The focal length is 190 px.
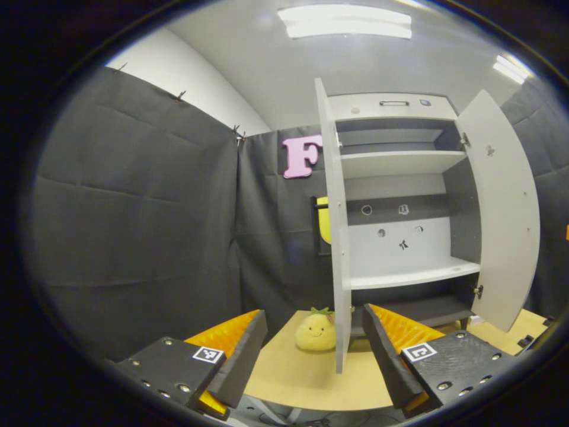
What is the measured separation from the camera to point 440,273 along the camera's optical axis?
0.486 metres

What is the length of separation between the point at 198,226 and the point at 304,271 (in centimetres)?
72.1

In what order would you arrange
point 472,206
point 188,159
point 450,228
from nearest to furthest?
point 472,206
point 450,228
point 188,159

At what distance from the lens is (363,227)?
79.9 cm

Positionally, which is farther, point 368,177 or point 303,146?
point 303,146

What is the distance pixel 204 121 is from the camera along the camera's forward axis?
119.9cm

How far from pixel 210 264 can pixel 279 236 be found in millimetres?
500

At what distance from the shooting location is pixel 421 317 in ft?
1.667

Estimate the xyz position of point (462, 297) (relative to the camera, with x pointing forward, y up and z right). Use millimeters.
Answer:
(482, -437, 781)

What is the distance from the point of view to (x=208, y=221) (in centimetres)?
118.2

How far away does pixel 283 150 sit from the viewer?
119.9 cm

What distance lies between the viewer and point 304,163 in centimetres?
115.7

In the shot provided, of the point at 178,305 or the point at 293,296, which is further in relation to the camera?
the point at 293,296

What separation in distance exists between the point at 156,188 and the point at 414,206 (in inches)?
51.61

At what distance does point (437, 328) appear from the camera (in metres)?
0.405

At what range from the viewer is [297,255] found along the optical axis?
1110 mm

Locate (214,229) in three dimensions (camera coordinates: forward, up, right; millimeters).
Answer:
(1189, -114, -462)

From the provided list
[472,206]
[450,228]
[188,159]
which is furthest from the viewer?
[188,159]

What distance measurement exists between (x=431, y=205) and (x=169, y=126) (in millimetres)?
1553

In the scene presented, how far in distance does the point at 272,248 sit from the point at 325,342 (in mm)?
742

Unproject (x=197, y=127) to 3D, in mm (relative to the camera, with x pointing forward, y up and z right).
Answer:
(1136, 689, -652)

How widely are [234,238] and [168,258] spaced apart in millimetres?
475

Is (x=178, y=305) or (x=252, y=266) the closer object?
(x=178, y=305)
